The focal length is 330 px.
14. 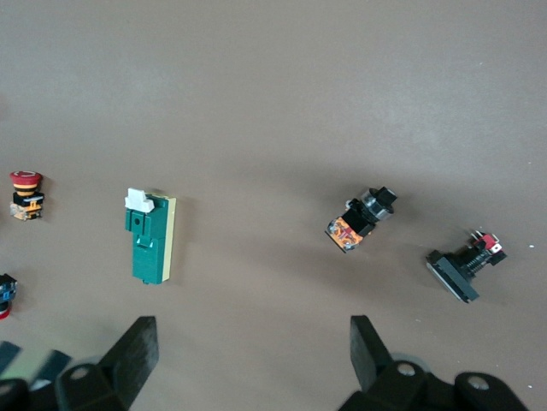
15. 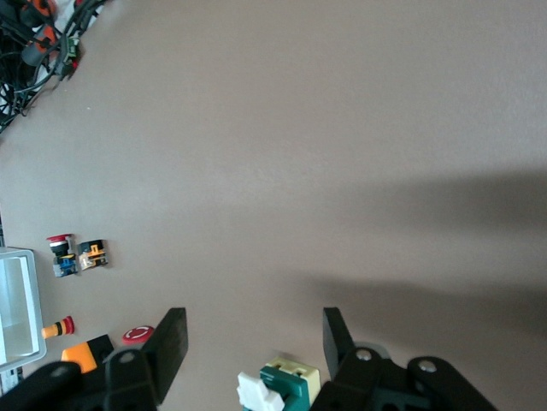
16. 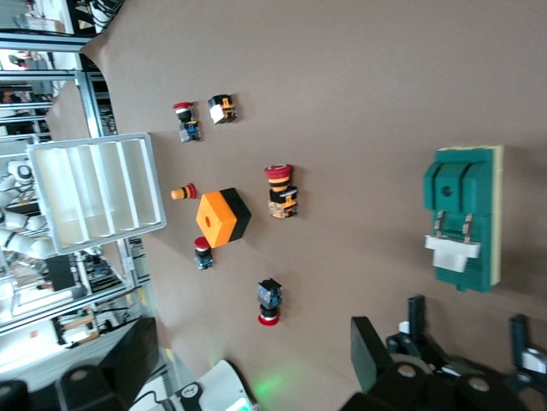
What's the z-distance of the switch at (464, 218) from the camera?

26.2 cm

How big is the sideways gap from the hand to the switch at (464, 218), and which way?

right 16.2 cm

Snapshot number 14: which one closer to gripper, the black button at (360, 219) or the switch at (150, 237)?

the black button

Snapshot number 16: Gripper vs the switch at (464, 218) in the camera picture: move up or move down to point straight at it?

up

